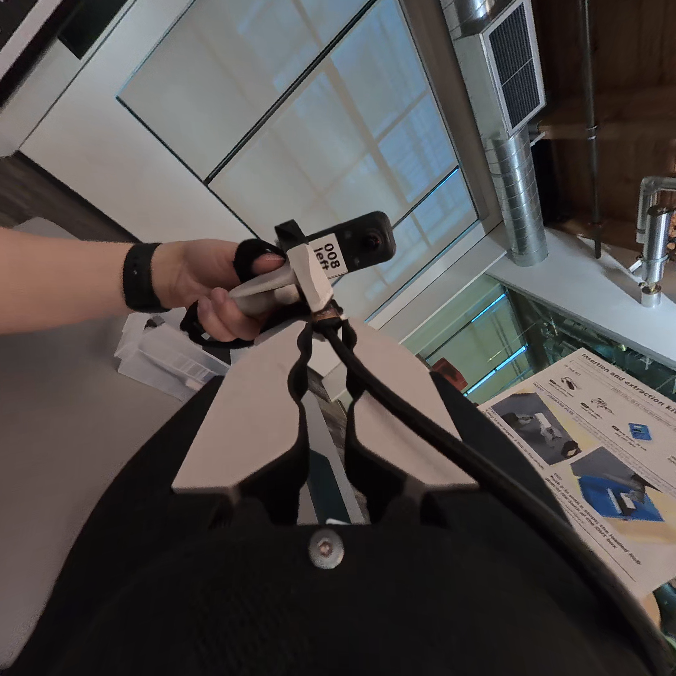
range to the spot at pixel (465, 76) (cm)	214.9
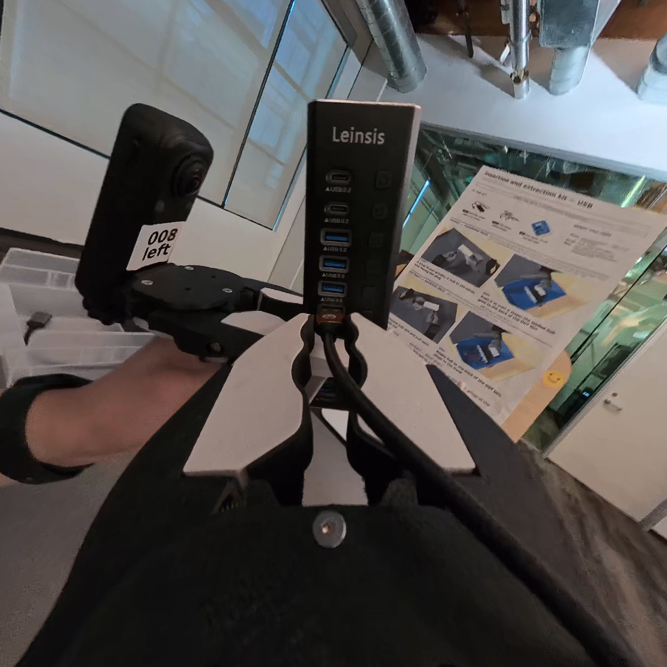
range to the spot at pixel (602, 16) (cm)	165.3
